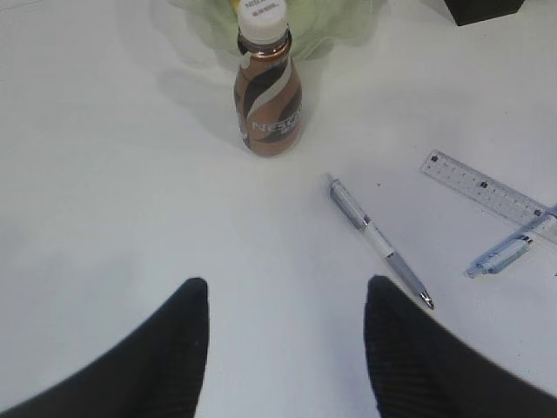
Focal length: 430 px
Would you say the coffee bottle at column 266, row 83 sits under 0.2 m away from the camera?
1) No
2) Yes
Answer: 1
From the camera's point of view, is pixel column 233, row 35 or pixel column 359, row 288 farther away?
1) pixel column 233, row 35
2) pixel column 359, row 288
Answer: 1
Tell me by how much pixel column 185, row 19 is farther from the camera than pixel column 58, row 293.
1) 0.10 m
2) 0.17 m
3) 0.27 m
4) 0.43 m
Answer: 1
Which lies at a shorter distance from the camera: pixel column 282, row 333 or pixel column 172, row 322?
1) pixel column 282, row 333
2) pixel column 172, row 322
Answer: 2
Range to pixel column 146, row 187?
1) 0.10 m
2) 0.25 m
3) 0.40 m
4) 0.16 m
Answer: 3
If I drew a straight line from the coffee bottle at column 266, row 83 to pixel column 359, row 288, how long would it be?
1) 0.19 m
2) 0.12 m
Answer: 1
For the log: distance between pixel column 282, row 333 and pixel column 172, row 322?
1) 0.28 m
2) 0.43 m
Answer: 1
